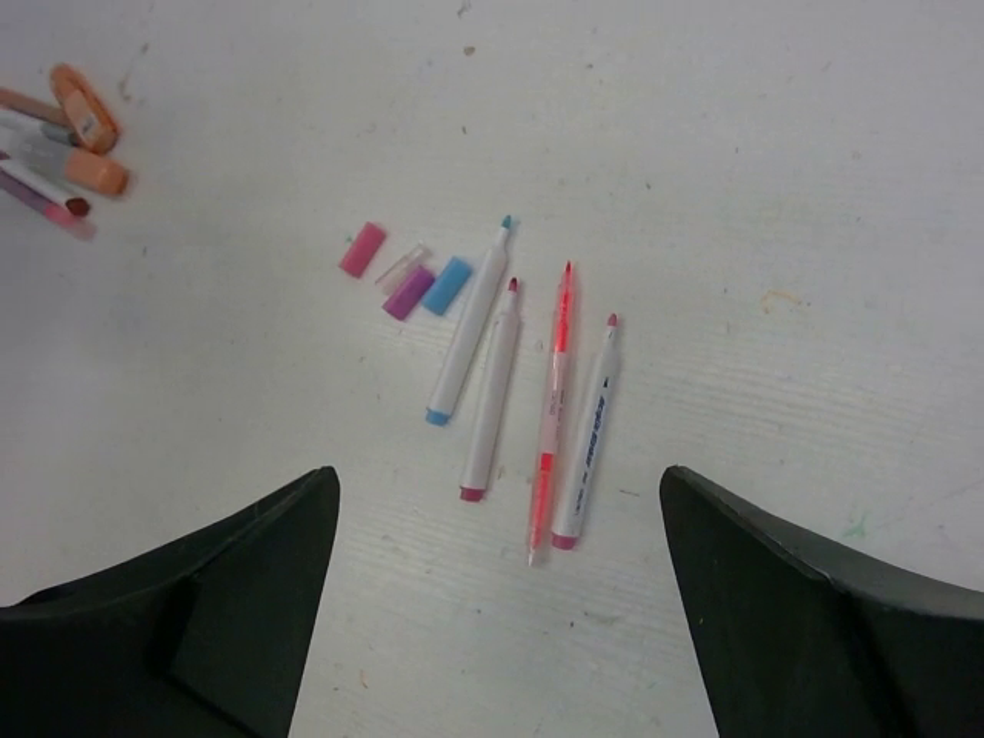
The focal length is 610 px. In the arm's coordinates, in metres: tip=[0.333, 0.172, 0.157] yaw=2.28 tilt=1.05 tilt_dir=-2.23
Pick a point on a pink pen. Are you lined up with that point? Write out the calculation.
Pink pen: at (551, 415)
Going straight down, the gripper lands at: (605, 457)
Gap right in the image ≈ -0.024 m
Gap up in the image ≈ 0.020 m
Image right, in the arm's axes = (cos(yaw), sin(yaw)) = (cos(2.28), sin(2.28)) = (-0.651, 0.759)
Image up, in the arm's axes = (-sin(yaw), cos(yaw)) = (-0.759, -0.651)
Move = gap right * image right + gap up * image up = -0.024 * (-0.651, 0.759) + 0.020 * (-0.759, -0.651) = (0.000, -0.031) m
Goal = tip + move = (0.333, 0.172) + (0.000, -0.031) = (0.333, 0.141) m
Length of the move = sqrt(0.000^2 + (-0.031)^2) = 0.031 m
Lined up (within 0.02 m)? 0.031 >= 0.02, so no
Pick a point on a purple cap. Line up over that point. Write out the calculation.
Purple cap: at (418, 283)
Going straight down, the gripper lands at: (605, 457)
Gap right in the image ≈ -0.095 m
Gap up in the image ≈ 0.092 m
Image right, in the arm's axes = (cos(yaw), sin(yaw)) = (cos(2.28), sin(2.28)) = (-0.651, 0.759)
Image up, in the arm's axes = (-sin(yaw), cos(yaw)) = (-0.759, -0.651)
Move = gap right * image right + gap up * image up = -0.095 * (-0.651, 0.759) + 0.092 * (-0.759, -0.651) = (-0.008, -0.132) m
Goal = tip + move = (0.333, 0.172) + (-0.008, -0.132) = (0.325, 0.040) m
Length of the move = sqrt((-0.008)^2 + (-0.132)^2) = 0.132 m
Lined up before moving (within 0.02 m)? 0.132 >= 0.02, so no
